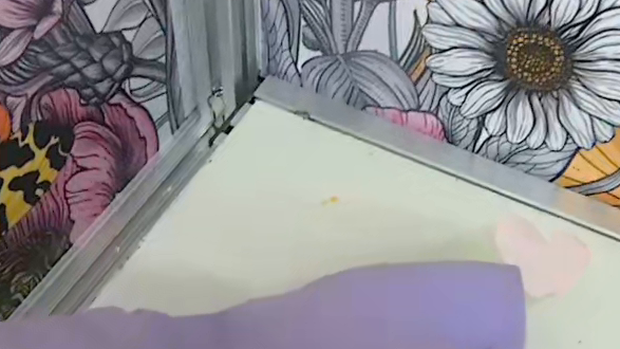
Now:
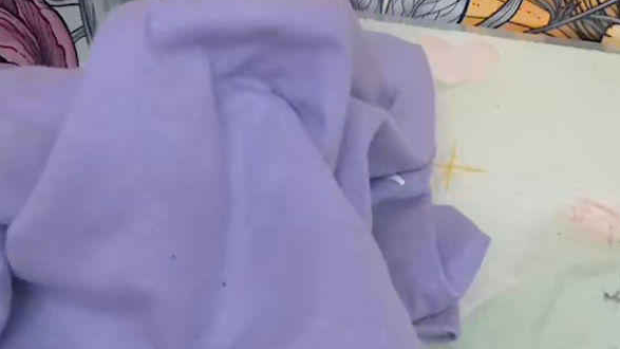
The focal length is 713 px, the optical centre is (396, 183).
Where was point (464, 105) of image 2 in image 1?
[545, 333]
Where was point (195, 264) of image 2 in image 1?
out of view
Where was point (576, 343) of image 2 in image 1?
out of view
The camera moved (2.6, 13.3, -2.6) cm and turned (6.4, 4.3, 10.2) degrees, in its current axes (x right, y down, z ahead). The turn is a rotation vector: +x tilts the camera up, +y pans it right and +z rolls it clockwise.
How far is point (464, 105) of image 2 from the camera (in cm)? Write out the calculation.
Same point in image 1: (545, 333)
Lens distortion: small, but non-square pixels can throw off triangulation
Depth ≈ 37.1 cm
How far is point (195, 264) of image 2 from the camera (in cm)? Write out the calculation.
Same point in image 1: out of view, so can't triangulate
Depth ≈ 16.7 cm
